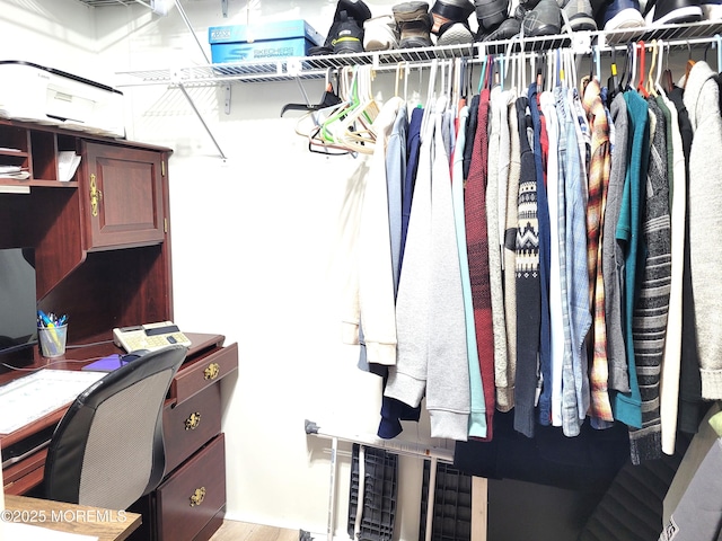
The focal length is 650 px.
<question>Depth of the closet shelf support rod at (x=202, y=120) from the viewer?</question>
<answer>I'd estimate 198cm.</answer>
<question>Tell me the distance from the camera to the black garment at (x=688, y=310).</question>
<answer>Maybe 138cm.</answer>
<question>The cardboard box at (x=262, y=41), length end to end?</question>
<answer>I'd guess 32cm.</answer>
